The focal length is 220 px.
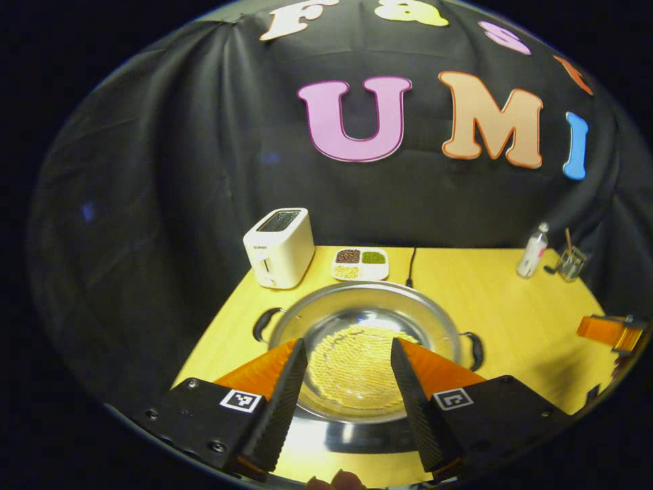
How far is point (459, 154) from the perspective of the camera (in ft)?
1.42

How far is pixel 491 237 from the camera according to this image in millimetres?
550

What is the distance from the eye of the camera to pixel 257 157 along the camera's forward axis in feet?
1.95

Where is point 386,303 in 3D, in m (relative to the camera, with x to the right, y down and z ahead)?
(0.103, 0.116, 0.354)

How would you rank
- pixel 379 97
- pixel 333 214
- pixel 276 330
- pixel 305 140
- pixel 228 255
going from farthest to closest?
1. pixel 228 255
2. pixel 333 214
3. pixel 305 140
4. pixel 379 97
5. pixel 276 330

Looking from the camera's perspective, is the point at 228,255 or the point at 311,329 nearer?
the point at 311,329

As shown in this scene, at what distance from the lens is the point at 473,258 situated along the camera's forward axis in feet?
1.82

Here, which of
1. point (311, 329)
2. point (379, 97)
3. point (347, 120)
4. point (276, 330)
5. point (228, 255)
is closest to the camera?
point (276, 330)

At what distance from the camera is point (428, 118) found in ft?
1.31

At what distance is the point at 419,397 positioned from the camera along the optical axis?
0.07 meters

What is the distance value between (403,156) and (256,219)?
519 millimetres

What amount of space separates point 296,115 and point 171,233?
1.788ft

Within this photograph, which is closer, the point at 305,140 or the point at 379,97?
the point at 379,97

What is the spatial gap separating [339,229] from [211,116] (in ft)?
2.03

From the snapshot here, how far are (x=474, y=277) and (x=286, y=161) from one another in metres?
0.65

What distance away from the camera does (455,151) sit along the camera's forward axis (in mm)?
431

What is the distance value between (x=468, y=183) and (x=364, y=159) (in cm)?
29.4

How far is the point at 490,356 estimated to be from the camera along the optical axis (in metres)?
0.28

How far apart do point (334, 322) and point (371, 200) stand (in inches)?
15.86

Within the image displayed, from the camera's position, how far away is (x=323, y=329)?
34.9cm

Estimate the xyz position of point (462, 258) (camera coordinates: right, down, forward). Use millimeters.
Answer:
(413, 45, 567)

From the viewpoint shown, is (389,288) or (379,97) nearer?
(389,288)

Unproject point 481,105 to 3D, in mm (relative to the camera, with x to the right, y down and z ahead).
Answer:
(366, -397, 318)
